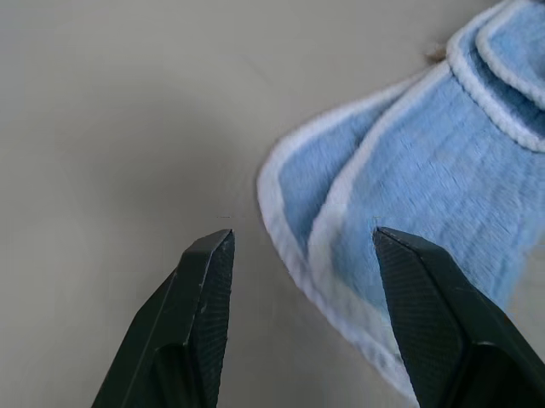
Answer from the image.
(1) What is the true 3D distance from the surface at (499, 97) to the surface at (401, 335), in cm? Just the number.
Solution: 14.5
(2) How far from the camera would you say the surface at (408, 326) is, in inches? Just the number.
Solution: 3.1
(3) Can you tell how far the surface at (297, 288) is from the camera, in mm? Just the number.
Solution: 117
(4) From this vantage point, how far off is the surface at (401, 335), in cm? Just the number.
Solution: 8.3
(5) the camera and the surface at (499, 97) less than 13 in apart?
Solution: yes
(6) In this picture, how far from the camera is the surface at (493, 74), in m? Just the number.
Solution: 0.172
